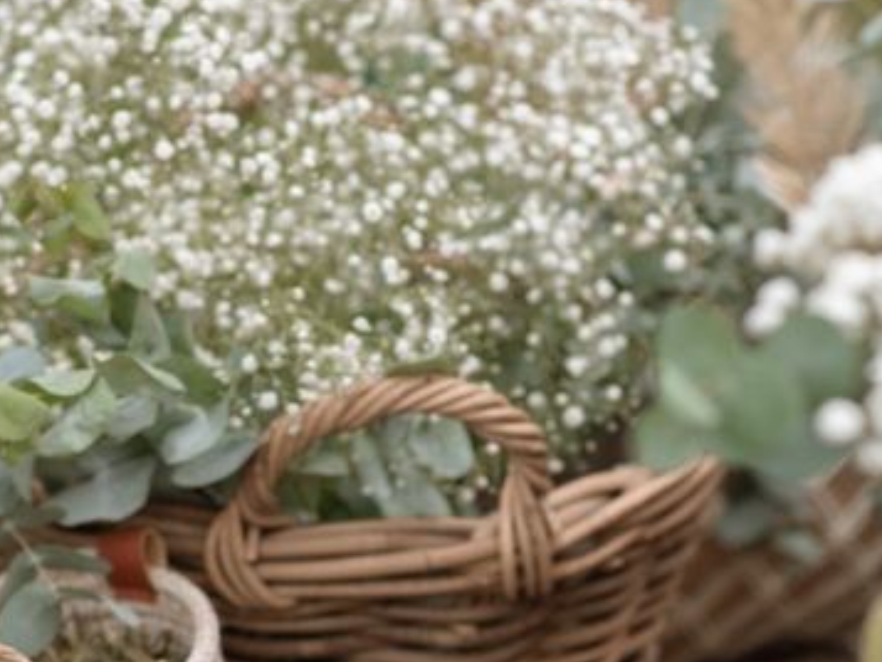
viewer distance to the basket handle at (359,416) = 1.67 m
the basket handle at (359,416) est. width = 0.15 m
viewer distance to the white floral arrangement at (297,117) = 1.79 m
